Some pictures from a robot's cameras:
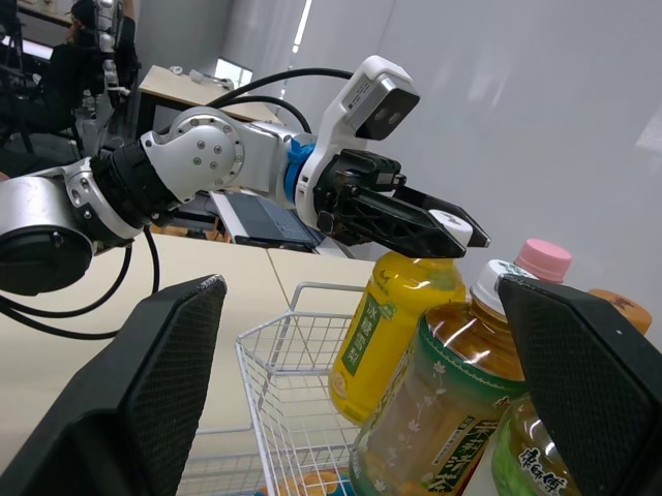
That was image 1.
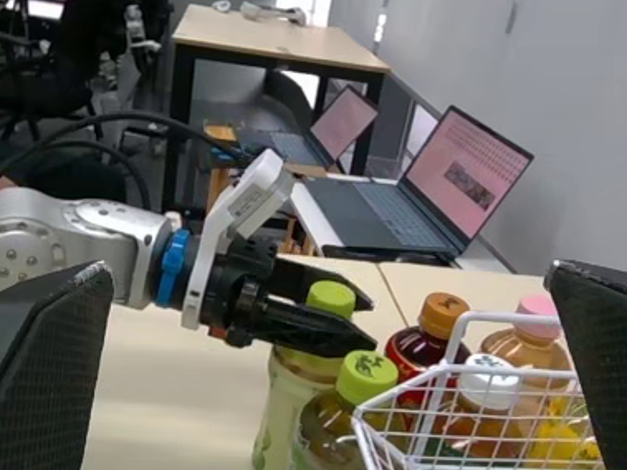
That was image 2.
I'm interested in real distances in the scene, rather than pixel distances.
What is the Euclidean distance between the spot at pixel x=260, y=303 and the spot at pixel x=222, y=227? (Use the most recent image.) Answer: 4.8 centimeters
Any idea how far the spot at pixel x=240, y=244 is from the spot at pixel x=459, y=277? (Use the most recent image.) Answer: 47.8 centimeters
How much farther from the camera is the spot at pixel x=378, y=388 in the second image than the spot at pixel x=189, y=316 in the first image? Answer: 25.3 centimeters
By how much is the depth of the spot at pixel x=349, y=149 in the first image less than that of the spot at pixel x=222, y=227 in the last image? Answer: 7.2 centimeters
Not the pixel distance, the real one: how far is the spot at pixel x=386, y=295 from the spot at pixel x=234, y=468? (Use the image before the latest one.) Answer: 26.3 centimeters
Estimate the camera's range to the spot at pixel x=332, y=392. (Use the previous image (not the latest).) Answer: 32.2 centimeters
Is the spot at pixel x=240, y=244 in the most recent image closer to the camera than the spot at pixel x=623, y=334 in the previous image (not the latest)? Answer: no
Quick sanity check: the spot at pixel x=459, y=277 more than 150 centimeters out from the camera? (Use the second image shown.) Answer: no
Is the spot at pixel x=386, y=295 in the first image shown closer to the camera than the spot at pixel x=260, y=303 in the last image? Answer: yes
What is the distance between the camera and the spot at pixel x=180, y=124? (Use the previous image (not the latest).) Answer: 29.9 centimeters
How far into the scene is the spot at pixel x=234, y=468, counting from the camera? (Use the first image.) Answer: 39.7 centimeters
